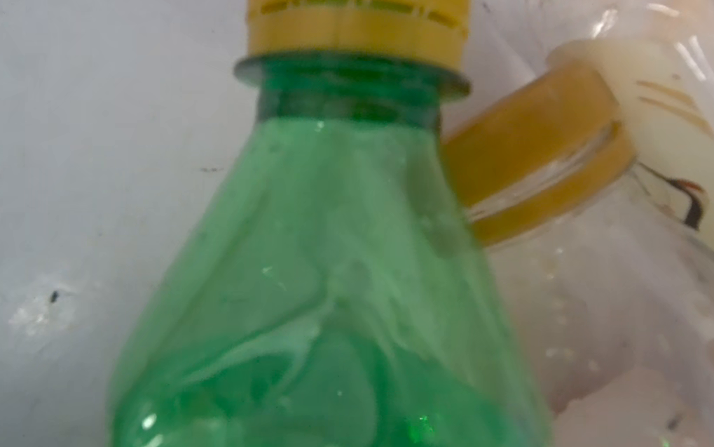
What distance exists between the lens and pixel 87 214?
0.095 meters

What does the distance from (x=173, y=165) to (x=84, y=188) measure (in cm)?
1.9

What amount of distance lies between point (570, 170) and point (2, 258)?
11.1 cm

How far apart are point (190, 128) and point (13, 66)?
36 mm

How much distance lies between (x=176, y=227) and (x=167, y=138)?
0.018 m

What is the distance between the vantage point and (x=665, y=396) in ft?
0.303

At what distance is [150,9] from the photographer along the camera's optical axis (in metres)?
0.093

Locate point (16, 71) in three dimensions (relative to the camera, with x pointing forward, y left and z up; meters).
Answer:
(0.087, 0.068, 0.028)

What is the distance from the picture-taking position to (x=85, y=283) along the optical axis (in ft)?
0.317

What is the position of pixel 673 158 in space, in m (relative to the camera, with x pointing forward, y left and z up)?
(0.098, -0.060, 0.012)

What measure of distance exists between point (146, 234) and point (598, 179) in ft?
0.290

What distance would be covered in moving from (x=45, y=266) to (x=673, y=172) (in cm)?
12.8

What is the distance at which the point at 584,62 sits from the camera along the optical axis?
3.73 inches

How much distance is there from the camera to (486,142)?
0.083 metres

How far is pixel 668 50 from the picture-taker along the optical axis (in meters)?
0.089

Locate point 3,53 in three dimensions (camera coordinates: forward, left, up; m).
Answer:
(0.086, 0.070, 0.031)

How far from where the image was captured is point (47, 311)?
95 mm

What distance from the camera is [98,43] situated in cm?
9.1
